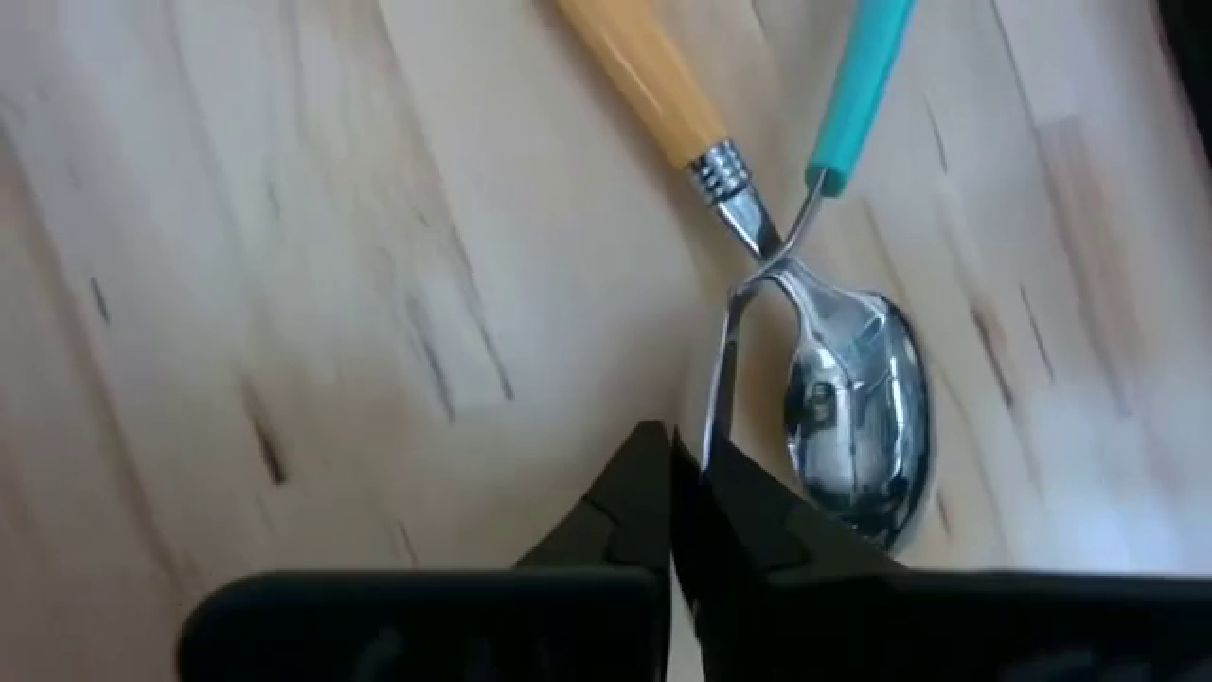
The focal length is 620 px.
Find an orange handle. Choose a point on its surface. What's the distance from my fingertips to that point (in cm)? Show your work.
Where the fingertips would meet: pixel (671, 450), depth ≈ 10.9 cm
Orange handle: pixel (684, 122), depth ≈ 11.7 cm
Ahead = object depth - fingertip depth = 11.7 - 10.9 = 0.8 cm
Right of the fingertips ≈ 0.3 cm
Down from the fingertips ≈ -6.1 cm
Total distance = sqrt(ahead^2 + right^2 + down^2) = sqrt(0.8^2 + 0.3^2 + (-6.1)^2) = 6.2 cm
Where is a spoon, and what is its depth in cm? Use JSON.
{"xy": [856, 400], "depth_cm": 12.3}
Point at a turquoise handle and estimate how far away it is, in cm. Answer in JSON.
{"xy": [877, 36], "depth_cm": 12.7}
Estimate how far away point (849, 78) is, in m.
0.126
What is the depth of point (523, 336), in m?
0.109
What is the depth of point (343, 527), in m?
0.094
